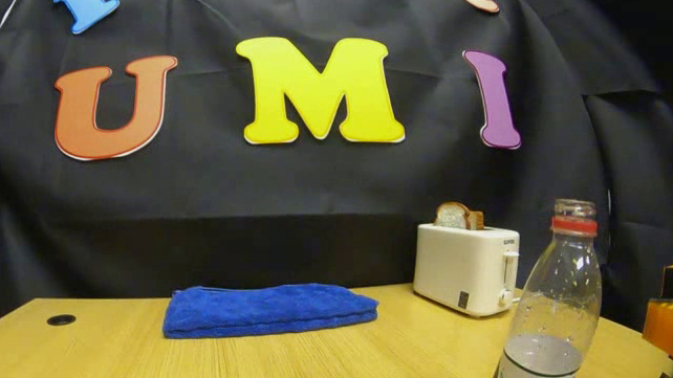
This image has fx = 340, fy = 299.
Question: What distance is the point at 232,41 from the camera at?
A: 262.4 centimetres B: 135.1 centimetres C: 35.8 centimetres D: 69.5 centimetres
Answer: D: 69.5 centimetres

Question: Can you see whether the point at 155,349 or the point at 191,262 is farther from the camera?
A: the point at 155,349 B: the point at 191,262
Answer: B: the point at 191,262

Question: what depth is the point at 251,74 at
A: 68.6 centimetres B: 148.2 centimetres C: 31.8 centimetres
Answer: A: 68.6 centimetres

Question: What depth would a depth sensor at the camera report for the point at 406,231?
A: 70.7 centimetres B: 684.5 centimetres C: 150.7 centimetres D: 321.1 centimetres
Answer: A: 70.7 centimetres

